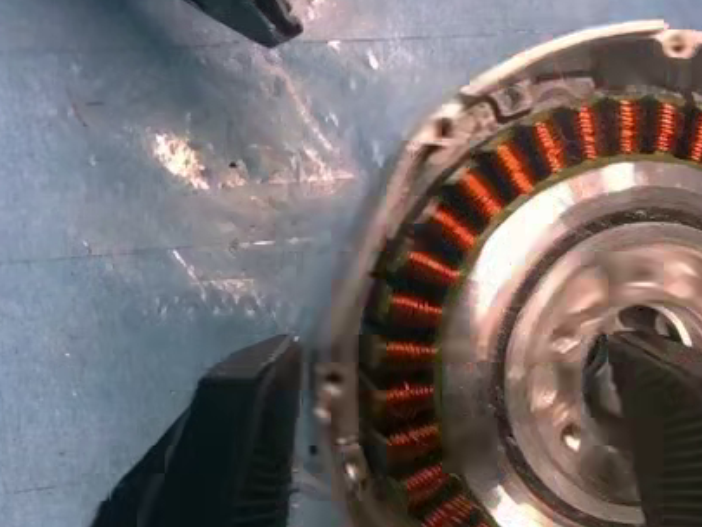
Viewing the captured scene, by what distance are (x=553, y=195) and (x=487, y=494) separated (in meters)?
0.047

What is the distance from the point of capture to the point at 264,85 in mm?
120

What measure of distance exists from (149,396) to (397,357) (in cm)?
4.5

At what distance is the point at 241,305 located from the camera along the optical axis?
0.119 m

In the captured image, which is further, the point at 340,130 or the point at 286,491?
the point at 340,130

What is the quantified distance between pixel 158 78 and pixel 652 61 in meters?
0.083

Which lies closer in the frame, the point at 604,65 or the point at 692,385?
the point at 692,385

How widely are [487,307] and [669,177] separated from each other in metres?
0.035

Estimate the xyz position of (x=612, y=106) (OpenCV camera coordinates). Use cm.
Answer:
(3.9, -2.4, 10.2)

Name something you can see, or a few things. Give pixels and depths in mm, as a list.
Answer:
- motor housing (526, 279): 104 mm

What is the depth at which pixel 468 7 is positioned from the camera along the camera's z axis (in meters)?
0.124

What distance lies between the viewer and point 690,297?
4.16 inches

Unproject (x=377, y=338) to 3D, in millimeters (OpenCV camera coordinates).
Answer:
(4, 12, 106)

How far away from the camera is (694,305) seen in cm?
10.5

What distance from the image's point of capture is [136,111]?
118 millimetres

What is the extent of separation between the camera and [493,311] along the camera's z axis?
4.08 inches

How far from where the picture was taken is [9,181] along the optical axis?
115 mm
